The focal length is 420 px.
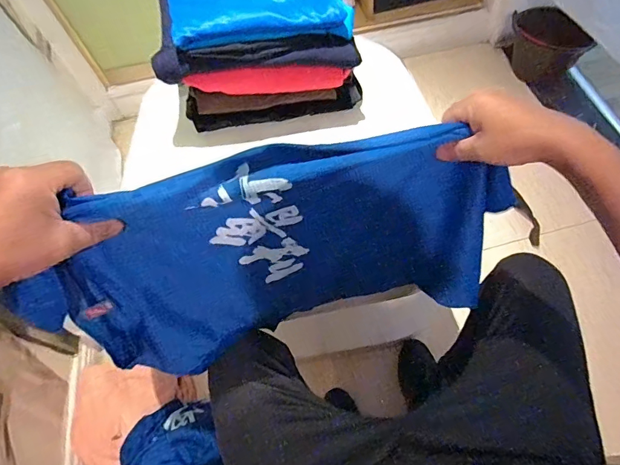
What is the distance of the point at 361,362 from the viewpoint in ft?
3.558

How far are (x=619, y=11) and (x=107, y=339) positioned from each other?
1514mm

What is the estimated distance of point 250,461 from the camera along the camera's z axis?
581mm

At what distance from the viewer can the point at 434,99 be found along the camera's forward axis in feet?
5.502

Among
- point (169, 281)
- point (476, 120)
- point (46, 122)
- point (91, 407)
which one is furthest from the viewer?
point (46, 122)

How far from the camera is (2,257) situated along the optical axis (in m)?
0.344

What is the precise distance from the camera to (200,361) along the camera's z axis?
26.39 inches

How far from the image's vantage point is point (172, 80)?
667mm

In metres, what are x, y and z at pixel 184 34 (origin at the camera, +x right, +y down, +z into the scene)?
(-0.179, -0.289, 0.611)

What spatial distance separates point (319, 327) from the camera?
42.72 inches

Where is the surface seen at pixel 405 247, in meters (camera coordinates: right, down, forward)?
(0.144, 0.021, 0.609)

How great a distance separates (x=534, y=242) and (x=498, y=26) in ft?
3.203

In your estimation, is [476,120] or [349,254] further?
[349,254]

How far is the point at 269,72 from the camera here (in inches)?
27.99

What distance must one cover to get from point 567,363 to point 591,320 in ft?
2.068

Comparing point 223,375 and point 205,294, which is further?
point 223,375

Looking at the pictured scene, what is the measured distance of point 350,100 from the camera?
77.1cm

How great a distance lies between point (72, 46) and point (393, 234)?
1.385 meters

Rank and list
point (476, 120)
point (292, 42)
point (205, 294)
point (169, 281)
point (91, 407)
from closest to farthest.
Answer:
point (476, 120), point (169, 281), point (205, 294), point (292, 42), point (91, 407)

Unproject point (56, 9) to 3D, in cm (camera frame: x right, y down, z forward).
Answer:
(-77.8, -69.4, 134.6)

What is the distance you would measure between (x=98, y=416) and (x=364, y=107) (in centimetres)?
92.4

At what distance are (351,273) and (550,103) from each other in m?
1.399
